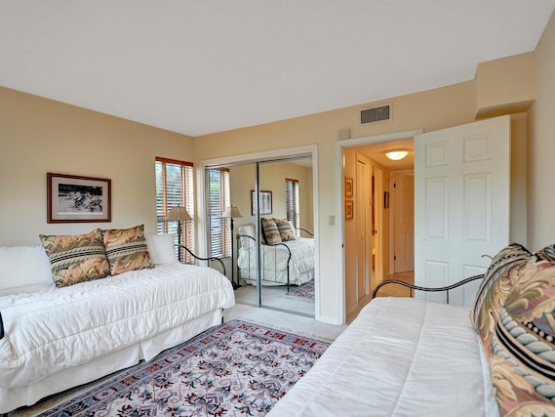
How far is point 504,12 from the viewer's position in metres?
1.82

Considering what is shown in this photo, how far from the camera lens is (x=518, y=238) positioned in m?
2.59

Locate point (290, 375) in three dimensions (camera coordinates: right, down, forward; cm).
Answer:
(10, 134, 240)

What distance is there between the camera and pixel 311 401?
3.18 ft

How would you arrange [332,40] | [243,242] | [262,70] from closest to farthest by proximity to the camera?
[332,40], [262,70], [243,242]

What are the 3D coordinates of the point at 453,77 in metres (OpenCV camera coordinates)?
(1.59, -1.18, 2.72)

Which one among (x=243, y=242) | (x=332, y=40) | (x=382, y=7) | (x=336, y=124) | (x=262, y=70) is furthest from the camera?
(x=243, y=242)

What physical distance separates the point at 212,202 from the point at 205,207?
148 mm

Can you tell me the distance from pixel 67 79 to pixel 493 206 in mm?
3788

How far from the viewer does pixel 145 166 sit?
402cm

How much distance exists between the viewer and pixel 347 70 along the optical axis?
8.41ft

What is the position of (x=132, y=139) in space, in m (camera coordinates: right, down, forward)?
(-1.90, -0.90, 3.87)

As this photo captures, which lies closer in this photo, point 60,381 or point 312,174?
point 60,381

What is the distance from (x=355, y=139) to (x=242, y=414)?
9.19 feet

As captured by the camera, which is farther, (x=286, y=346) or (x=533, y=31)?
(x=286, y=346)

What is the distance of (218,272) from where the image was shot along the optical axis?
3.37m

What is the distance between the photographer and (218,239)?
4.52 metres

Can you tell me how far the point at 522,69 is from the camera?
7.59 ft

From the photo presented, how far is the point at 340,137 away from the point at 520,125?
1612mm

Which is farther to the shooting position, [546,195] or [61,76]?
[61,76]

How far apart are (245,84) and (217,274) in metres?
2.02

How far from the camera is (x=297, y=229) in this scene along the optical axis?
400 cm

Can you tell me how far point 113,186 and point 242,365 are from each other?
8.55ft
